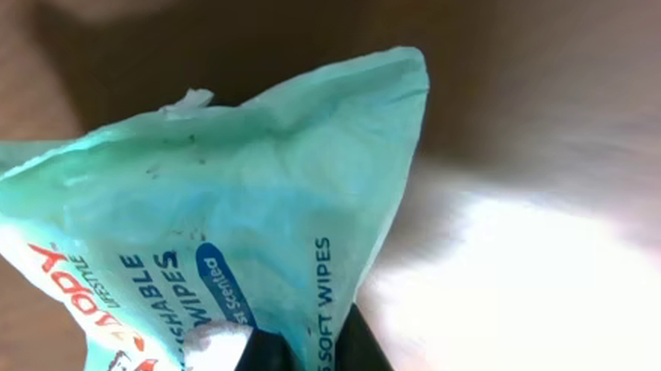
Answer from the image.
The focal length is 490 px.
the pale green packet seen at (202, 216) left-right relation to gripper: left
